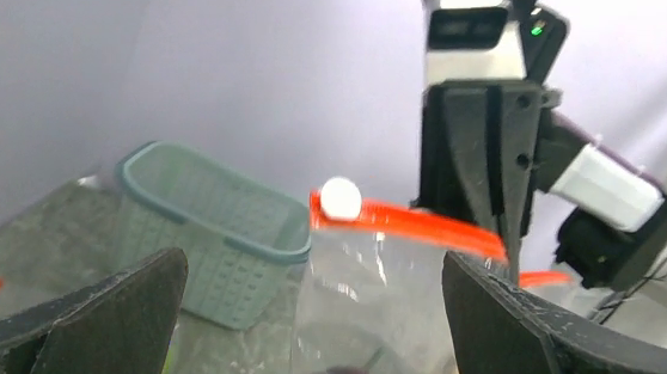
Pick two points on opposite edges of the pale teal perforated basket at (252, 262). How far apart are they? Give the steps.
True span ≈ 24.1 cm
Opposite edges: (123, 198), (286, 277)
Span in the image = √((286 − 123)² + (277 − 198)²) = 181 px
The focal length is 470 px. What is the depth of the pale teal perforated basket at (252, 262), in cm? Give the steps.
Depth = focal length × true span / span in the image = 470 × 24.1 / 181 = 62.6 cm
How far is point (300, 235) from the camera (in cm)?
76.3
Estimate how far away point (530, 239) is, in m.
0.901
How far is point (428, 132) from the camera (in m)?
0.286
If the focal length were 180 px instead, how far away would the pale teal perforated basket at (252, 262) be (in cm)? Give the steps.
Depth = focal length × true span / span in the image = 180 × 24.1 / 181 = 24.0 cm
